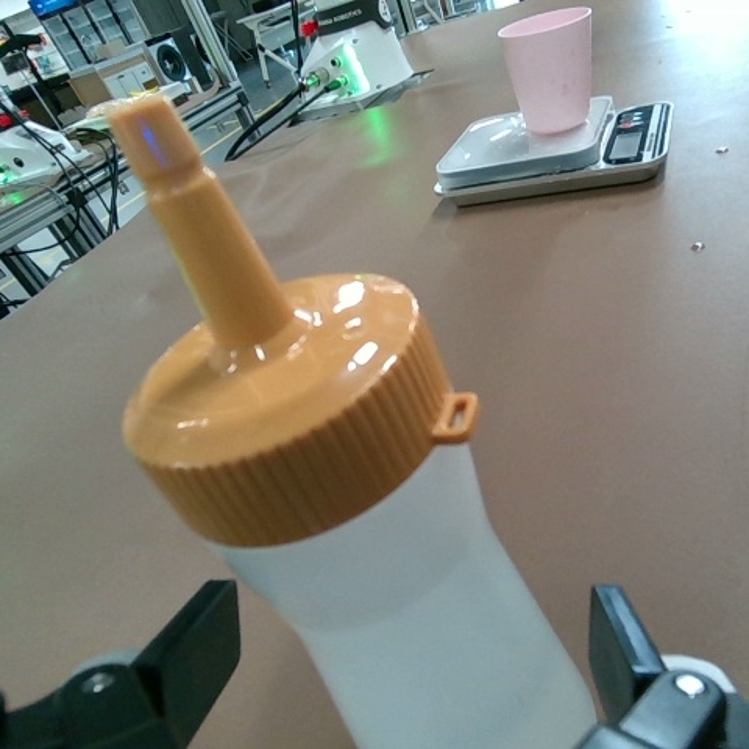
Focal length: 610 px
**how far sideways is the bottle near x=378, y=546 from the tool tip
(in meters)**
0.003 metres to the left

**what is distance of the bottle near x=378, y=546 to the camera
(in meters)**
0.095 metres

